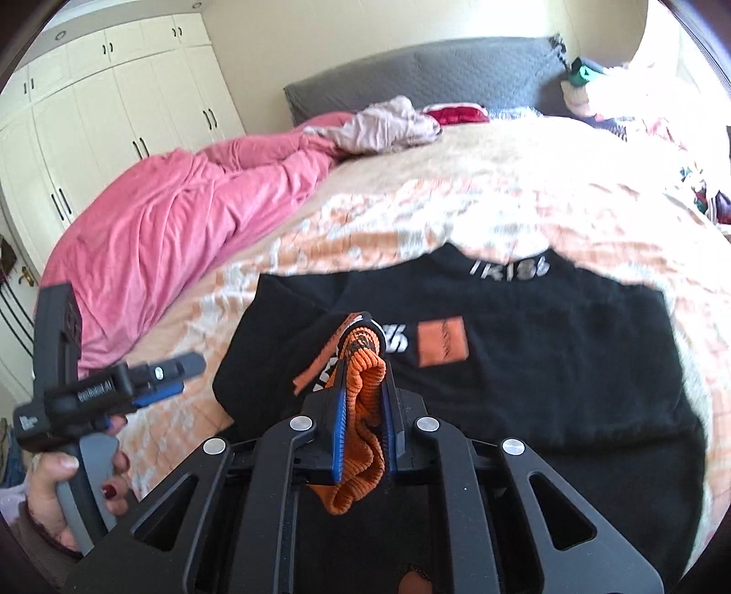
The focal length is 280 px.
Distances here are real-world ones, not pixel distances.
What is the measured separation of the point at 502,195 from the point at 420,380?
1.318ft

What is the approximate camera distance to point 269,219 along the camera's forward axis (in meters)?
0.669

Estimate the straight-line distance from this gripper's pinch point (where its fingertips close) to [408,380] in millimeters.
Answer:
101

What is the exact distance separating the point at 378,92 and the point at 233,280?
1.873 metres

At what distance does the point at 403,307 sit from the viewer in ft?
0.928

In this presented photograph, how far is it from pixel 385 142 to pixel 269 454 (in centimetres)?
113.4

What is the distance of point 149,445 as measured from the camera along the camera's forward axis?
22.9cm

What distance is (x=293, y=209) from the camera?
713 millimetres

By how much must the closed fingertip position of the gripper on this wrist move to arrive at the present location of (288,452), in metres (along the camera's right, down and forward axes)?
(-0.020, 0.003, -0.067)

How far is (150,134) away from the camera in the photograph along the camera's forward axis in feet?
4.575

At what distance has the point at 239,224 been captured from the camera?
2.014 ft

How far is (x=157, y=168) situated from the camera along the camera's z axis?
55.4 cm

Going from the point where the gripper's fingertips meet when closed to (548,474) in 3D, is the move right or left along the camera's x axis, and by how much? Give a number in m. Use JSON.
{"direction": "right", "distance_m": 0.046}

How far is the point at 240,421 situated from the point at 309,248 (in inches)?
11.33

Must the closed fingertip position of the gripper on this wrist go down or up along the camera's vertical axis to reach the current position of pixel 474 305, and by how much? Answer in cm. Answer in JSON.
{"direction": "up", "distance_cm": 3.1}

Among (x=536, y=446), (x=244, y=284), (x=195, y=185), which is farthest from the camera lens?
(x=195, y=185)

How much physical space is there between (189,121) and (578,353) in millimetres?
2794

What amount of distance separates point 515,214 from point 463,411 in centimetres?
34.2

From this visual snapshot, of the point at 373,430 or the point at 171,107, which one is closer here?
the point at 373,430

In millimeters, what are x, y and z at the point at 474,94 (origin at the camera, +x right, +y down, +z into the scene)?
(727, -1346, 1365)

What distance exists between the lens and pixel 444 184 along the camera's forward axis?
0.549 metres

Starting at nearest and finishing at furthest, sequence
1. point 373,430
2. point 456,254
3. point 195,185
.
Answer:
1. point 373,430
2. point 456,254
3. point 195,185

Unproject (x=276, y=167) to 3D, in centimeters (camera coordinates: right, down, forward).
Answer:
(-25.8, -39.3, 73.5)

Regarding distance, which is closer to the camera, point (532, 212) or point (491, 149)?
point (532, 212)

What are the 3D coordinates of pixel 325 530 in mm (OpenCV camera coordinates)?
(-25, 150, 136)

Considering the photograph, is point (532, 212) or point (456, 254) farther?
point (532, 212)

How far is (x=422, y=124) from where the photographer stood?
0.970m
